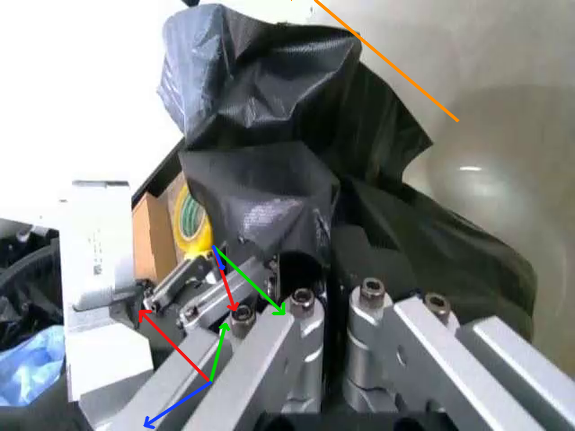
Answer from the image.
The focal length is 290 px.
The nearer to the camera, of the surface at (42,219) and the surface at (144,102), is the surface at (144,102).
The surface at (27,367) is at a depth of 59.4 cm.
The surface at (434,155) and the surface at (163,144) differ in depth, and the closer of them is the surface at (434,155).
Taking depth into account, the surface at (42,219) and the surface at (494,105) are 93.8 cm apart.
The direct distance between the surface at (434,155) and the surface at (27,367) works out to 81.5 cm.
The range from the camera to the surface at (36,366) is 59.3 cm.
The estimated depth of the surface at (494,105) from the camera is 36.0 cm.
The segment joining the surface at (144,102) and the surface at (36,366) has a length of 46.4 cm.
